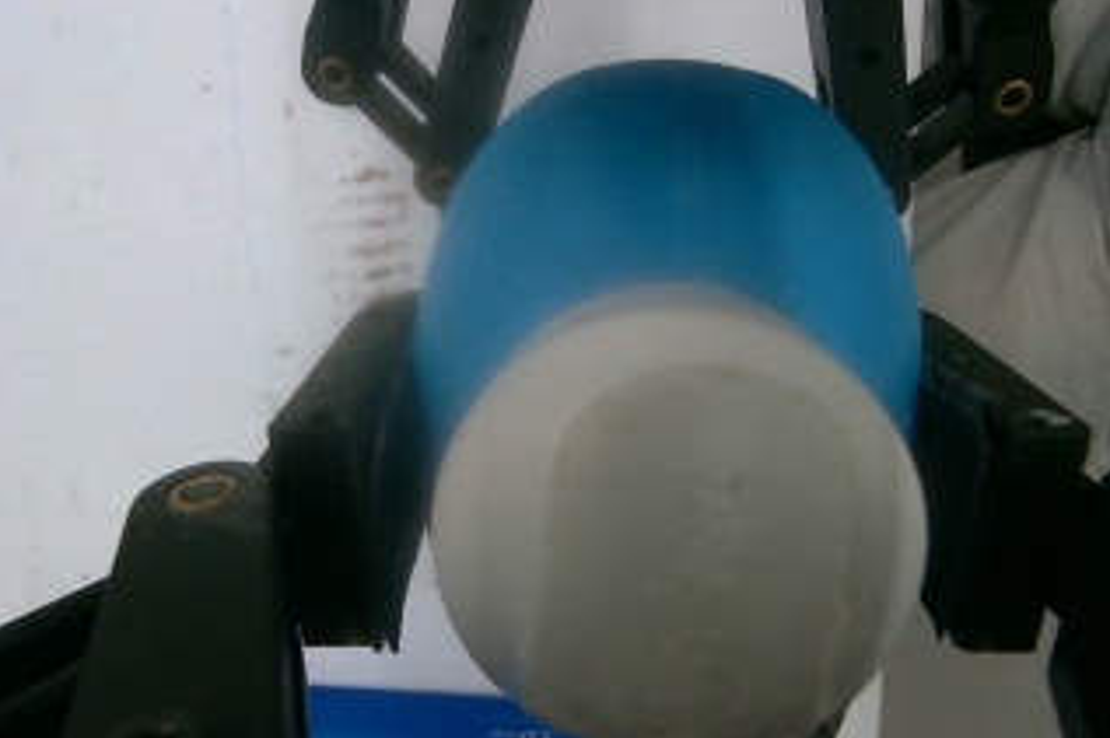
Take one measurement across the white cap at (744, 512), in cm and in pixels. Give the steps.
True size ~ 4.1 cm
Edge pixels: (435, 512), (922, 512)
Apparent size = 922 - 435 = 487 px
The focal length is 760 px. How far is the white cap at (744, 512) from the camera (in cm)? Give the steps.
Depth = focal length * true size / apparent size = 760 * 4.1 / 487 = 6.4 cm
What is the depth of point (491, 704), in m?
0.380
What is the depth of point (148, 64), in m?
0.344
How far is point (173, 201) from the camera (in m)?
0.354
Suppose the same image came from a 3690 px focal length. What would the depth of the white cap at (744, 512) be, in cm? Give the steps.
Depth = focal length * true size / apparent size = 3690 * 4.1 / 487 = 31.1 cm
